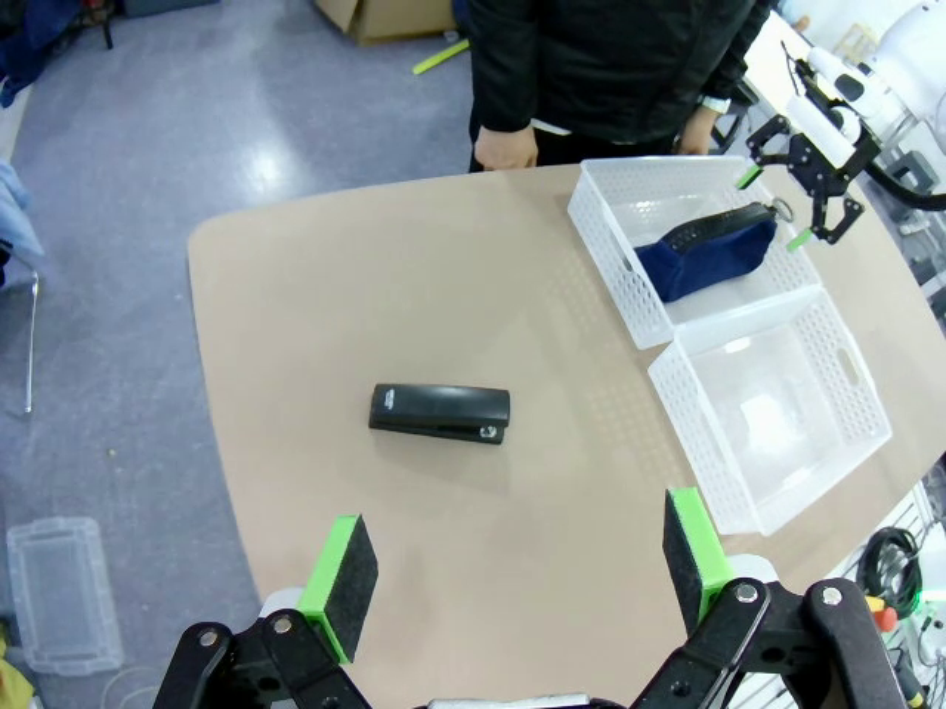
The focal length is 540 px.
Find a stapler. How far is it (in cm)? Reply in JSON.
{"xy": [439, 412], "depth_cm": 42.7}
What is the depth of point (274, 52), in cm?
189.0
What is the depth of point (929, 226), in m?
2.465
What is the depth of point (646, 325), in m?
0.533
